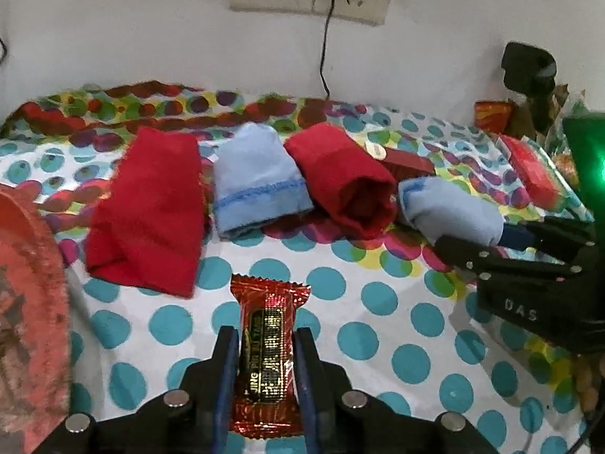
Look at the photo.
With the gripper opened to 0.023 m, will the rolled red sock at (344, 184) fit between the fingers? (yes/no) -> No
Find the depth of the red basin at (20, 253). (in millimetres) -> 185 mm
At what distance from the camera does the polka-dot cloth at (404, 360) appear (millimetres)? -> 160 mm
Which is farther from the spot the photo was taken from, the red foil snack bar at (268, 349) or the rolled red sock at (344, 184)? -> The rolled red sock
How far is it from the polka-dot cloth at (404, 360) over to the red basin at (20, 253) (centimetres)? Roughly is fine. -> 26 cm
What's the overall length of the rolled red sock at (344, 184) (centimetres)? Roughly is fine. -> 9 cm
